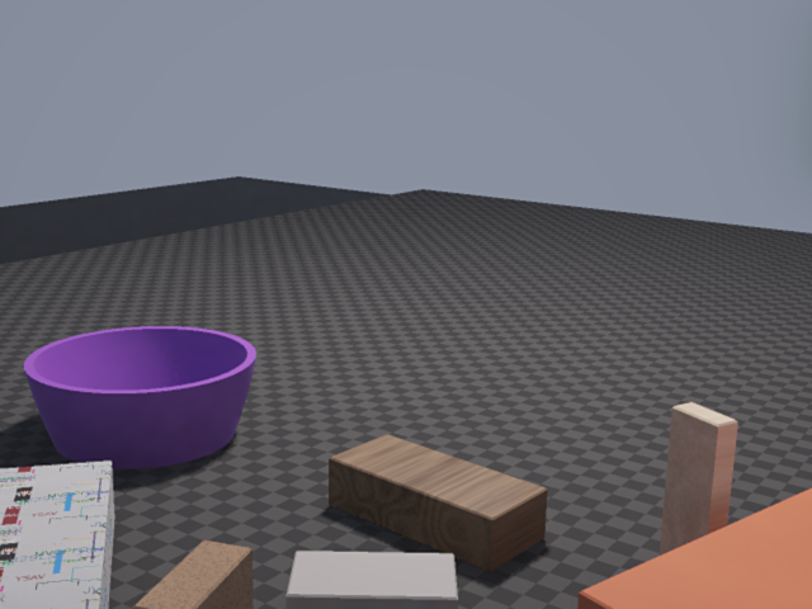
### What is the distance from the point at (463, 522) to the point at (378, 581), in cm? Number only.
6.4

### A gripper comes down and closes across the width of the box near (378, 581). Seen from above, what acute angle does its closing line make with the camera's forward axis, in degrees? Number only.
0

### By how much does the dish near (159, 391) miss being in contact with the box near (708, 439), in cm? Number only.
23.4

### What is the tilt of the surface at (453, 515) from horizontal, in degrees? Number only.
90

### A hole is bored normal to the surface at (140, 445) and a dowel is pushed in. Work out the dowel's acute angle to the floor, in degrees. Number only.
18

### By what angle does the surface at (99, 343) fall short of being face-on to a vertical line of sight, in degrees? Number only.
80

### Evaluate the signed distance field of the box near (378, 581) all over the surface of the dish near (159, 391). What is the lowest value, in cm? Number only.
14.1

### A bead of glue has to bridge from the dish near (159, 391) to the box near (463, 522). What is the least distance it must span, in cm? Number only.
8.2

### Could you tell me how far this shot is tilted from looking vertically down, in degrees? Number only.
76

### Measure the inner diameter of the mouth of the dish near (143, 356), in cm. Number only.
11.6

